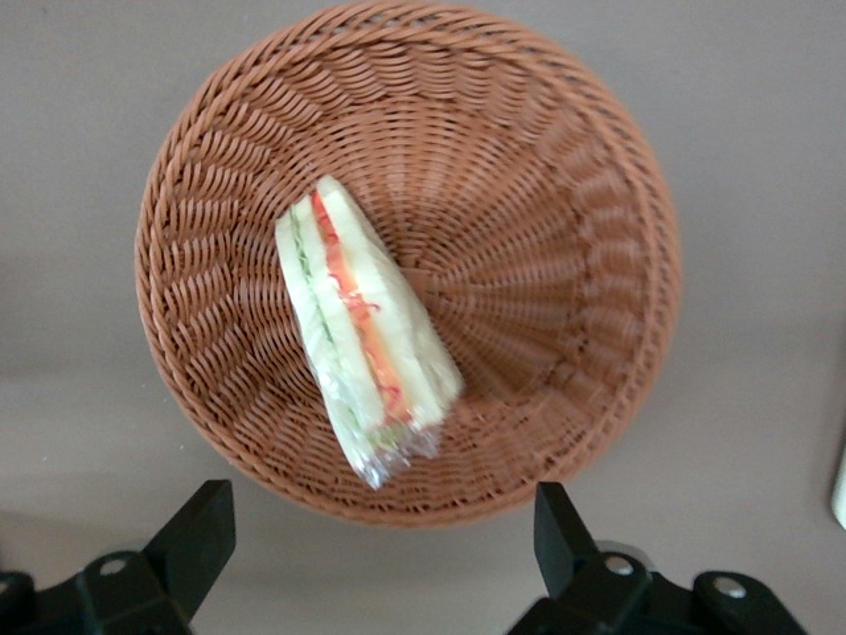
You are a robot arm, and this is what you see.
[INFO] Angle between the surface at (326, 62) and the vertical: 24 degrees
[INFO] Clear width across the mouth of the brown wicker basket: 27 cm
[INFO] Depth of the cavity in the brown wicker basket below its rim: 4 cm
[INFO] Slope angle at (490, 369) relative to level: 2 degrees
